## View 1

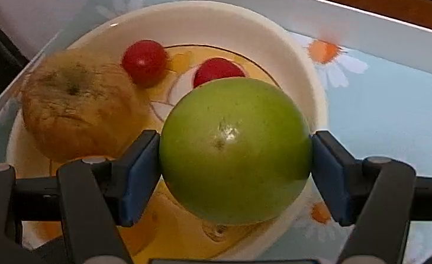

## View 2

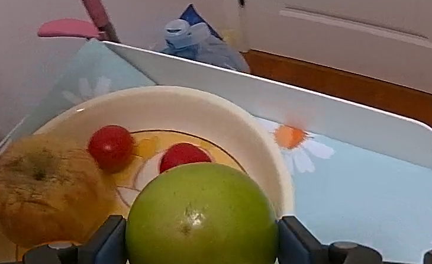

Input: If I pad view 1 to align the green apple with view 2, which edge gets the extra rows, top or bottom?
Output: Top.
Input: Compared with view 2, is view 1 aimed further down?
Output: Yes.
